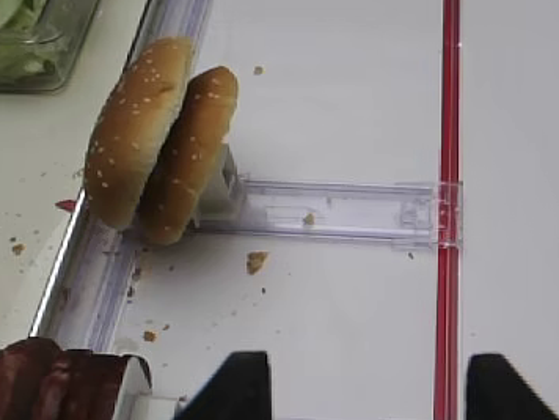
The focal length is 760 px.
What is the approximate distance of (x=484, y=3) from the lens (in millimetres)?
487

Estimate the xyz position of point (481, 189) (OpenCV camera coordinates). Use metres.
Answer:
(0.108, -0.011, 0.403)

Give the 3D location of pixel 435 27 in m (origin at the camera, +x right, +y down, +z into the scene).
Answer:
(0.099, -0.116, 0.479)

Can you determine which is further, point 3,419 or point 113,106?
point 113,106

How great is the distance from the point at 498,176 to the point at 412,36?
12.0cm

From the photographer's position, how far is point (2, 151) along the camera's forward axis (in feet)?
1.484

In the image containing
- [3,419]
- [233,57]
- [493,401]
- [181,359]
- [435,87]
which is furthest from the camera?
[233,57]

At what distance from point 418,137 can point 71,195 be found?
0.192m

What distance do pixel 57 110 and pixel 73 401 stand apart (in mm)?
217

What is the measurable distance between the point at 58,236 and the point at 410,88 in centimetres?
21.2

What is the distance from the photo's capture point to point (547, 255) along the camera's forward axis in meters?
0.375

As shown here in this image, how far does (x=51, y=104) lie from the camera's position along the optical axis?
47.0 centimetres

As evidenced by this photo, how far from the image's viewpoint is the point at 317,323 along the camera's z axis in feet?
1.212

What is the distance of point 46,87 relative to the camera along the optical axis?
0.472 metres

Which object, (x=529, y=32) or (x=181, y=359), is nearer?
(x=181, y=359)

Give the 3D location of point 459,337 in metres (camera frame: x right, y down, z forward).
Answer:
(0.085, 0.060, 0.356)

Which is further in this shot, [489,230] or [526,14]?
[526,14]

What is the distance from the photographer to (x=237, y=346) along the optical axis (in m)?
0.368

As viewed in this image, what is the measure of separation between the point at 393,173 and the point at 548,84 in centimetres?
11.5

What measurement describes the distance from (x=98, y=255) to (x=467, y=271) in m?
0.188

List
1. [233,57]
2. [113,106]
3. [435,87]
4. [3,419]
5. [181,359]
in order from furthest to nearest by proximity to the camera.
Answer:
[233,57]
[435,87]
[181,359]
[113,106]
[3,419]

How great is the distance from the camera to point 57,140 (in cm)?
45.3

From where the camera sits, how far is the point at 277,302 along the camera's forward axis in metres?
0.379
